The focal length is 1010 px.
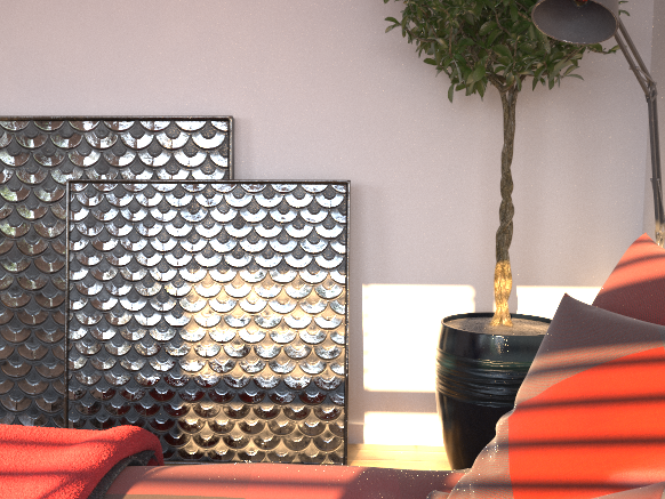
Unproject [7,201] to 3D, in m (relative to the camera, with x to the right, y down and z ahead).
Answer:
(-1.21, -0.18, 3.67)

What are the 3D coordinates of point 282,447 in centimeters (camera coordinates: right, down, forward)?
(-18, 71, 361)

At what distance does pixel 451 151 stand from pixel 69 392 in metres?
1.65

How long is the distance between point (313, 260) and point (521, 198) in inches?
32.0

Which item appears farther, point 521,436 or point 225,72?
point 225,72

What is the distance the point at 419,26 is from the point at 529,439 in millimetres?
1822

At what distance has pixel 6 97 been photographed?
3718 mm

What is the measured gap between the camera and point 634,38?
374 cm

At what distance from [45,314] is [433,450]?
1.54 meters

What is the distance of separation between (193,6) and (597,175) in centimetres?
160

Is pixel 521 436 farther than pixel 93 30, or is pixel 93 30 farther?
pixel 93 30

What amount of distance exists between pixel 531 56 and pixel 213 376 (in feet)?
5.04

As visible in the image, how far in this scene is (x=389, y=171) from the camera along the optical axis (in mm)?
3778

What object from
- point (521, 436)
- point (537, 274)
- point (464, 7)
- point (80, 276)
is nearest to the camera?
point (521, 436)

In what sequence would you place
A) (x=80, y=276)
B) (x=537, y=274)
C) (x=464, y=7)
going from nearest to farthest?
(x=464, y=7) → (x=80, y=276) → (x=537, y=274)

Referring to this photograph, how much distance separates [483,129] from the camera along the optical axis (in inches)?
148

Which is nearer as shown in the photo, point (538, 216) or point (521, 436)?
point (521, 436)

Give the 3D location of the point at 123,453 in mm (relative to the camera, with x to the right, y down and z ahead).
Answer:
(-403, 396, 1929)

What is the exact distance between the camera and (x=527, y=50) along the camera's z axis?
10.4 feet

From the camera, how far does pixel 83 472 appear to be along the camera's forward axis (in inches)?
65.6

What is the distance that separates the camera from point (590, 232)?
3818mm

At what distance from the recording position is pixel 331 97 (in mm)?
3741

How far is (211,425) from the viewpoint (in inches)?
142
